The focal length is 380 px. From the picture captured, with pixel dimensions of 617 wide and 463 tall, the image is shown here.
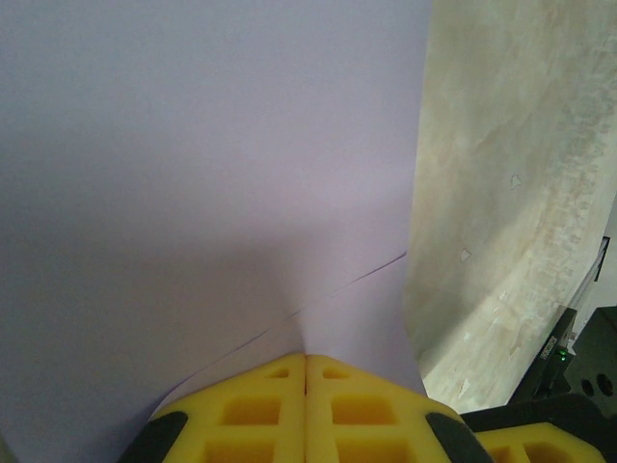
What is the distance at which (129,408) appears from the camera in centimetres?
6.4

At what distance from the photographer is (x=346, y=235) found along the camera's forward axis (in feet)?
0.308

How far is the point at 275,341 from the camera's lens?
0.281 ft

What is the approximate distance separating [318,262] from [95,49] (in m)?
0.059

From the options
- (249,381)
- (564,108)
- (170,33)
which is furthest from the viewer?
(564,108)

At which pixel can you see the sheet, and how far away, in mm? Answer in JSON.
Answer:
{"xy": [212, 174], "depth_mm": 63}

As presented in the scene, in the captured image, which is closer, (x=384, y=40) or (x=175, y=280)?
(x=175, y=280)

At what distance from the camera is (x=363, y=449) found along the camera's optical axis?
2.33 inches

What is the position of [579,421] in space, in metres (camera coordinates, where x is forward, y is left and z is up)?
(0.102, -0.076, -0.051)

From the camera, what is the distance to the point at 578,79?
0.694ft

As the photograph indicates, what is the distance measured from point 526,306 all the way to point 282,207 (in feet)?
0.874

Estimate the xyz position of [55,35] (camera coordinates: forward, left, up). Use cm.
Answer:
(4.4, 2.9, 2.3)

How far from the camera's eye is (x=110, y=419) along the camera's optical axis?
6.2cm

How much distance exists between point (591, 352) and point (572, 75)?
5.99 inches

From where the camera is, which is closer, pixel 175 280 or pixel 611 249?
pixel 175 280

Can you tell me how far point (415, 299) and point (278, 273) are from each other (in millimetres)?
71

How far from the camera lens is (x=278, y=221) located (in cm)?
7.6

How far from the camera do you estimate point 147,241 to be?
5.8 centimetres
